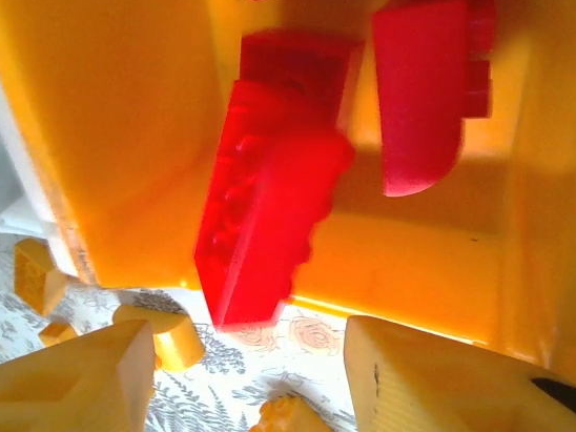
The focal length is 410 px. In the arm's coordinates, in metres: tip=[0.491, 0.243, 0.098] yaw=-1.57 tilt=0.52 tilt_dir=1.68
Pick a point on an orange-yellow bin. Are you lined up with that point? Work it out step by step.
Orange-yellow bin: pixel (117, 85)
Where the gripper would land: (285, 282)
Gap right in the image: about -0.054 m
Gap up in the image: about 0.045 m
Image right, in the arm's axes = (cos(yaw), sin(yaw)) = (cos(-1.57), sin(-1.57)) = (0.001, -1.000)
Image up, in the arm's axes = (-sin(yaw), cos(yaw)) = (1.000, 0.001)
Move = gap right * image right + gap up * image up = -0.054 * (0.001, -1.000) + 0.045 * (1.000, 0.001) = (0.045, 0.054) m
Target = tip + move = (0.491, 0.243) + (0.045, 0.054) = (0.536, 0.297) m
Length of the move = sqrt(0.045^2 + 0.054^2) = 0.070 m
Lined up (within 0.02 m)? 0.070 >= 0.02, so no
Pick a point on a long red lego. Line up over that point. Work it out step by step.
Long red lego: pixel (268, 205)
Where the gripper would land: (285, 282)
Gap right in the image: about -0.004 m
Gap up in the image: about 0.025 m
Image right, in the arm's axes = (cos(yaw), sin(yaw)) = (cos(-1.57), sin(-1.57)) = (0.001, -1.000)
Image up, in the arm's axes = (-sin(yaw), cos(yaw)) = (1.000, 0.001)
Move = gap right * image right + gap up * image up = -0.004 * (0.001, -1.000) + 0.025 * (1.000, 0.001) = (0.025, 0.004) m
Target = tip + move = (0.491, 0.243) + (0.025, 0.004) = (0.516, 0.247) m
Length of the move = sqrt(0.025^2 + 0.004^2) = 0.025 m
Lined up already (within 0.02 m)? 0.025 >= 0.02, so no
